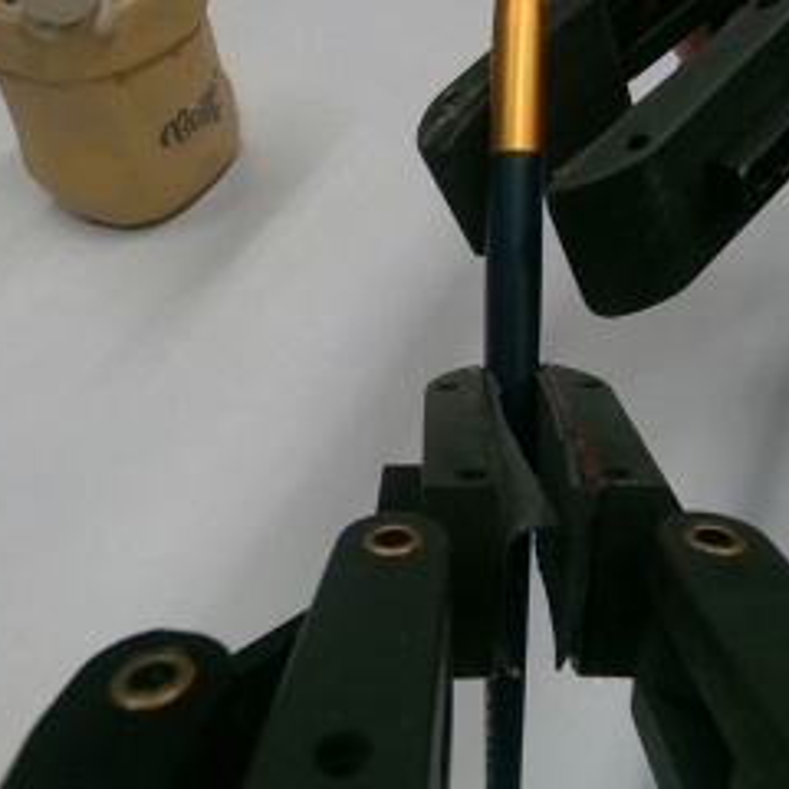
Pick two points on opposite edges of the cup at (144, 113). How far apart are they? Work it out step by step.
Real size ≈ 7.8 cm
Edges: (11, 113), (235, 113)
Size in the image = 235 - 11 = 224 px
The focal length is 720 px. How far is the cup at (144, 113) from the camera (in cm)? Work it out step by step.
Depth = focal length × real size / size in the image = 720 × 7.8 / 224 = 25.1 cm
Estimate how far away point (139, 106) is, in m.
0.246
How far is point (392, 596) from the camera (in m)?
0.062
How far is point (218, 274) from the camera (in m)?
0.266
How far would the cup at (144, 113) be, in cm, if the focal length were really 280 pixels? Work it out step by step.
Depth = focal length × real size / size in the image = 280 × 7.8 / 224 = 9.8 cm
